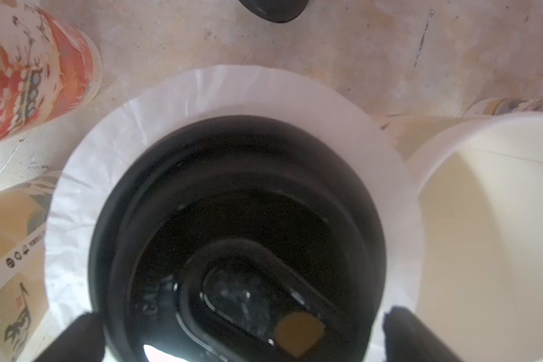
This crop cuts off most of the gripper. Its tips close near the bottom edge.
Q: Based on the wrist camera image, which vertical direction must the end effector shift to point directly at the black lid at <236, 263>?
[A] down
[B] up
B
